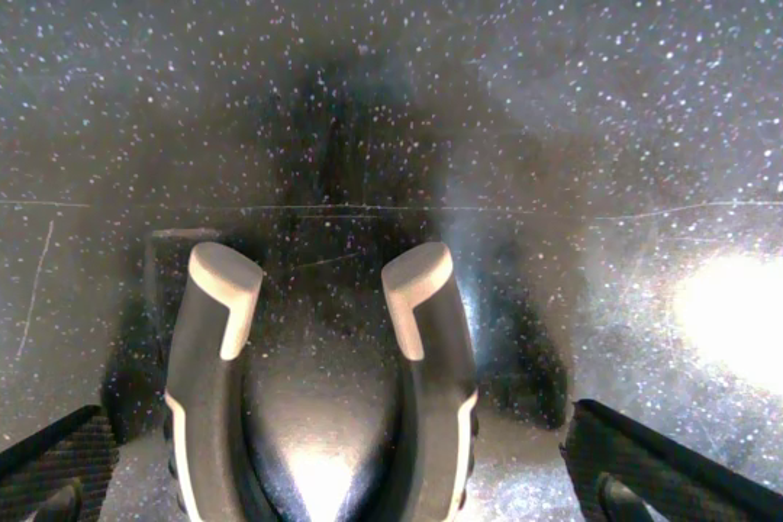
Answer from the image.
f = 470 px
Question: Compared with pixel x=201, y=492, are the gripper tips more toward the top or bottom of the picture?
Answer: The gripper tips are nearer the top of the picture than pixel x=201, y=492.

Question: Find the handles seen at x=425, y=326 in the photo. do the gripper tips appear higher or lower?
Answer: The gripper tips are lower in the photo.

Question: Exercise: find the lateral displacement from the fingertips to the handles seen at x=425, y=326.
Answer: The horizontal offset in the image from the tool tip to the handles seen at x=425, y=326 is 0.6 inches right.

